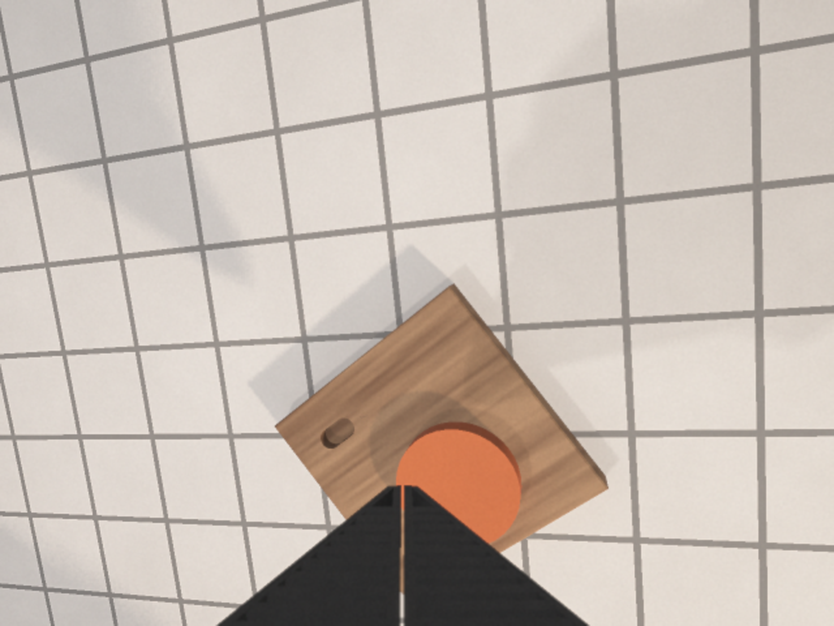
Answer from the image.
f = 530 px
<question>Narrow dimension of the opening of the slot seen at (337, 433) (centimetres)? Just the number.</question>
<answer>0.7</answer>
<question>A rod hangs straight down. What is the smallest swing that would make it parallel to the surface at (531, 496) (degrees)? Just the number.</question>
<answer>90</answer>
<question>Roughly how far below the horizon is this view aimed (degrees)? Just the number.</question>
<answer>73</answer>
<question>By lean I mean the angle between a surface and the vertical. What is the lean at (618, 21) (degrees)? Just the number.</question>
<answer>90</answer>
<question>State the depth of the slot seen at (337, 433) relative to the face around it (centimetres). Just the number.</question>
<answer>0.4</answer>
